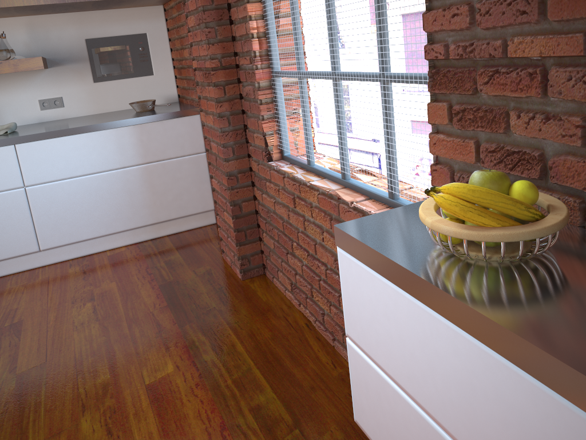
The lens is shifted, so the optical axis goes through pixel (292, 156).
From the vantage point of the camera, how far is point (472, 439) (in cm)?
75

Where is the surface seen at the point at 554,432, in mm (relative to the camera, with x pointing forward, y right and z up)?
(593, 308, -324)

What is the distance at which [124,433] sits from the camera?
5.70 feet

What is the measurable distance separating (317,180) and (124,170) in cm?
185

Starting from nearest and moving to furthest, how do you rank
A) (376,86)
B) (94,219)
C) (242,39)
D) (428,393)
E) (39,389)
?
(428,393)
(39,389)
(242,39)
(94,219)
(376,86)

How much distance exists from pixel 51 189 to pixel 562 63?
123 inches

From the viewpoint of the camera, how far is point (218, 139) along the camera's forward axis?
2648 mm

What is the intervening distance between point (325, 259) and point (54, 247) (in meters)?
2.13

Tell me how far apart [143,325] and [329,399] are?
1.07 metres

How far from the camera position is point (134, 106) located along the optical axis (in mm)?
3641

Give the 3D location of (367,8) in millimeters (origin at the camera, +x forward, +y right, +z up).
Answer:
(6527, 961, 1920)

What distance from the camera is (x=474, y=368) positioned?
2.32 ft

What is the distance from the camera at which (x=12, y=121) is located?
12.2 ft

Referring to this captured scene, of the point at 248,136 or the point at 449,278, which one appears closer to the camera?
the point at 449,278

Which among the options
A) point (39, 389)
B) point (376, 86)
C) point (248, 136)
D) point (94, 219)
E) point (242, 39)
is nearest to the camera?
point (39, 389)

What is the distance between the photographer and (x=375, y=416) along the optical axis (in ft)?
3.41

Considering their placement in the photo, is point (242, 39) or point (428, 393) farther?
point (242, 39)

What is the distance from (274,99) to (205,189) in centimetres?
145

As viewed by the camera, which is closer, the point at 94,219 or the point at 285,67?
the point at 285,67

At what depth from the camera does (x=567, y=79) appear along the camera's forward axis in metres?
0.87

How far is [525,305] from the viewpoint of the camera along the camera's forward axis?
68 centimetres

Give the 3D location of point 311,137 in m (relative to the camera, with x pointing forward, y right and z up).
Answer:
(2.03, 0.07, 0.08)

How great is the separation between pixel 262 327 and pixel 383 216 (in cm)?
143
